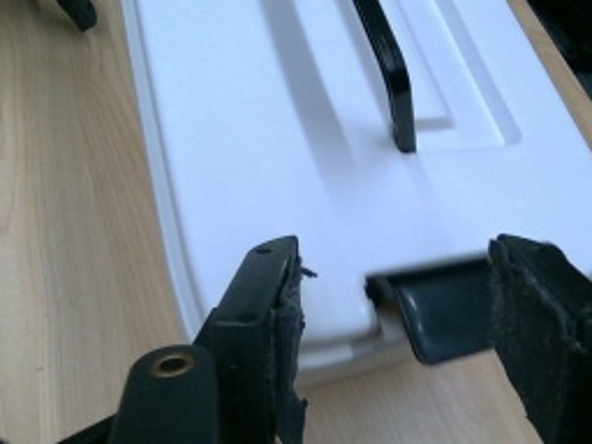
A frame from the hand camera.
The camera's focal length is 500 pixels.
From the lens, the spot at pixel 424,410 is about 28.9 centimeters away.
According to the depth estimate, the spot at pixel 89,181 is 32.7 centimeters from the camera.
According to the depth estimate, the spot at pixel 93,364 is 27.5 centimeters from the camera.
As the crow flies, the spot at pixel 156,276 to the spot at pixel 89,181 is 7.6 centimeters.
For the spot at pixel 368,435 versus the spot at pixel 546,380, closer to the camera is the spot at pixel 546,380.
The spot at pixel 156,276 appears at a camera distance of 30.4 centimeters.
